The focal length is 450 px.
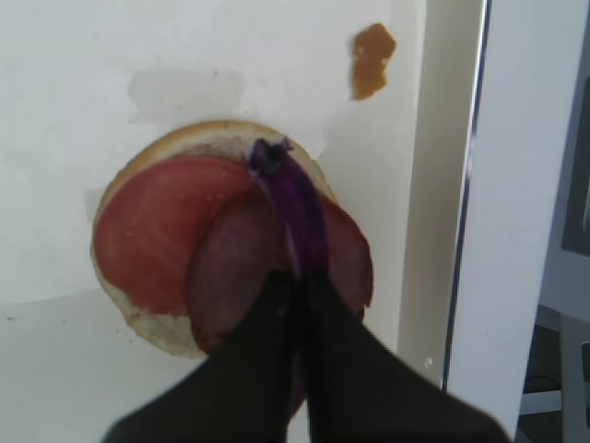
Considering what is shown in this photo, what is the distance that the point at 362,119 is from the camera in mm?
171

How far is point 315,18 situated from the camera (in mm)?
159

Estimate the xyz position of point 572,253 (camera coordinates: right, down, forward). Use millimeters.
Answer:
(243, 47, 402)

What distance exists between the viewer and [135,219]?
142mm

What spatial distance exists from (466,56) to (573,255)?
1.060 ft

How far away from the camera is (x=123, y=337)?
172 mm

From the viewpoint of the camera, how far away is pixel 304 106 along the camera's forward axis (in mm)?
165

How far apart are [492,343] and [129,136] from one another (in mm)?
183

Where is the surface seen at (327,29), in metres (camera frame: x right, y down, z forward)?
(0.011, -0.060, 0.160)

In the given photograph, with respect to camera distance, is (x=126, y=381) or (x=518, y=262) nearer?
(x=126, y=381)

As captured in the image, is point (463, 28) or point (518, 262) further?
point (518, 262)

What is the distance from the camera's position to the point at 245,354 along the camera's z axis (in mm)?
77

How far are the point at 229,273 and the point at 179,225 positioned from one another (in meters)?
0.02

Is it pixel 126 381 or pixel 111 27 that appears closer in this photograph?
pixel 111 27

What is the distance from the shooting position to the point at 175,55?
0.15 meters

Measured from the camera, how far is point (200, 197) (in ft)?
0.46

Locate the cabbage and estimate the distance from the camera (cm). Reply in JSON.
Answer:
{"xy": [296, 208], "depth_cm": 12.5}

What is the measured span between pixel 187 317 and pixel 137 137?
6.5cm
